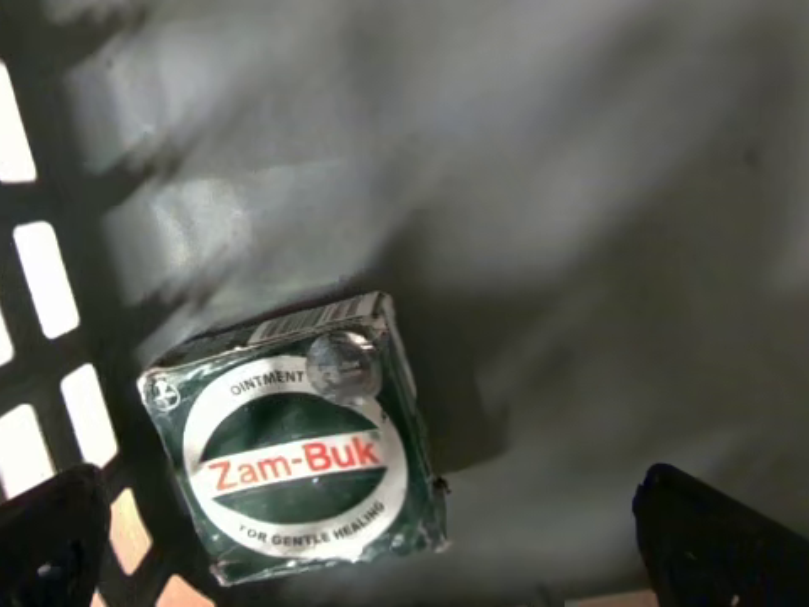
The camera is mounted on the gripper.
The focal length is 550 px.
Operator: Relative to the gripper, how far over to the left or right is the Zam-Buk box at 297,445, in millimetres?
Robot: About 16mm to the left, I think.
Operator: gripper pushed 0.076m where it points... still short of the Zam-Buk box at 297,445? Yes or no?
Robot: no
